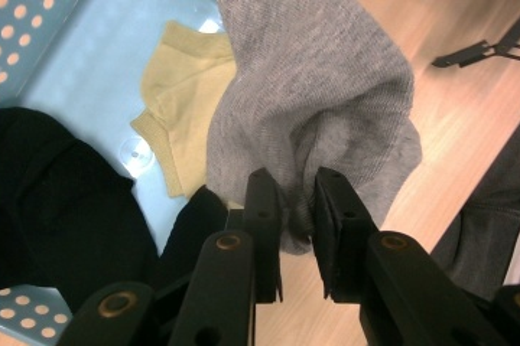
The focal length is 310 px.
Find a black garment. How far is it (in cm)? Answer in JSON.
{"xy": [474, 248], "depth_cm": 39.3}
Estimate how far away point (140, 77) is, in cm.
24.0
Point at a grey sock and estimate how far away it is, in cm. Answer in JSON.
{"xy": [324, 77], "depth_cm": 8.7}
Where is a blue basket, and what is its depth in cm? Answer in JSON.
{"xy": [54, 55], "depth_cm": 23.0}
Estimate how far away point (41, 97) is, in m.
0.234
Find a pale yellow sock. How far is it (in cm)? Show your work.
Position in the image: (188, 74)
Endpoints: (162, 169), (200, 33)
Span in pixels = √((200 - 162)² + (169 - 33)²) = 141 px
True span ≈ 10.8 cm
Distance from the camera = focal length · true span / span in pixels = 310 · 10.8 / 141 = 23.7 cm
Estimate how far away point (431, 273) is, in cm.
6.0
